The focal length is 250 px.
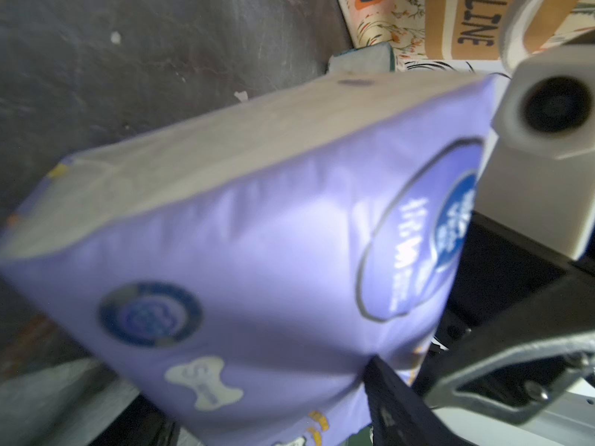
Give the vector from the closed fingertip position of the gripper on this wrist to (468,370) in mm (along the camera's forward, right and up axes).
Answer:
(2, 70, 1)

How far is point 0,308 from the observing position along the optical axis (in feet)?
0.191

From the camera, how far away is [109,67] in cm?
7.5

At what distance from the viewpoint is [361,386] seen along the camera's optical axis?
0.096m

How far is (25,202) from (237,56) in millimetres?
107

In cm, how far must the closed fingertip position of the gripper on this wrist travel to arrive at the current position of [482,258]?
12.0

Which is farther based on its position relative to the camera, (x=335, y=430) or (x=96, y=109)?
(x=335, y=430)

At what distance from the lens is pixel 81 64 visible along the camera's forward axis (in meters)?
0.068

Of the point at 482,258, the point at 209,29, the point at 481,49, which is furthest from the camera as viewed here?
the point at 481,49

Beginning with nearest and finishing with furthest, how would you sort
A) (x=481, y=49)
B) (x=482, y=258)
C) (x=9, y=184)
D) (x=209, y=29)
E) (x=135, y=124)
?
1. (x=9, y=184)
2. (x=135, y=124)
3. (x=209, y=29)
4. (x=482, y=258)
5. (x=481, y=49)

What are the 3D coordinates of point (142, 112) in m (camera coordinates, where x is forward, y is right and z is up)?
(0.086, -0.056, 0.037)

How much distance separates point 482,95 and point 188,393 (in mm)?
97

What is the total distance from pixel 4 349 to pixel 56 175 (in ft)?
0.149

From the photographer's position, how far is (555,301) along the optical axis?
0.103 meters

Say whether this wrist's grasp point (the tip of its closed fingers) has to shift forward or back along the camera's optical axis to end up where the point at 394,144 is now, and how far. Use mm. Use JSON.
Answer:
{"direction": "back", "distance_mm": 42}

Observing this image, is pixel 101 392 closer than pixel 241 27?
Yes

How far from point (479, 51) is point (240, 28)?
10.28 inches

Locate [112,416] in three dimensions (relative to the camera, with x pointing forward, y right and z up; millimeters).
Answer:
(89, -72, -70)

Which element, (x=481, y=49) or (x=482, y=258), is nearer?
(x=482, y=258)

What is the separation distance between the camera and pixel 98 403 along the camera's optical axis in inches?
3.31

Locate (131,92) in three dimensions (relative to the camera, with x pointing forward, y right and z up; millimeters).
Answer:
(81, -57, 42)

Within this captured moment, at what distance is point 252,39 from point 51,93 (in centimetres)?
10.3

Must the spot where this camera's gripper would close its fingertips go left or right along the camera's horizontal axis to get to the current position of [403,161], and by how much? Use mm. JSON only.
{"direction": "right", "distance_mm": 30}

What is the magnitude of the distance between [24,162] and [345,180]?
0.081 metres

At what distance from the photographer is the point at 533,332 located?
0.097 m

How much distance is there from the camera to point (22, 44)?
0.187 feet

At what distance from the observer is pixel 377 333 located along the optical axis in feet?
0.270
